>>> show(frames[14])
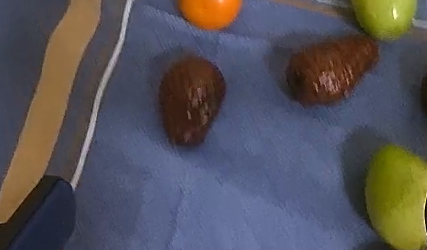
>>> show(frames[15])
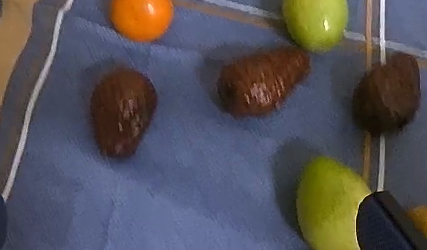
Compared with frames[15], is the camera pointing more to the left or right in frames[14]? left
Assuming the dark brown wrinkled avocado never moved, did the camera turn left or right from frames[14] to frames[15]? right
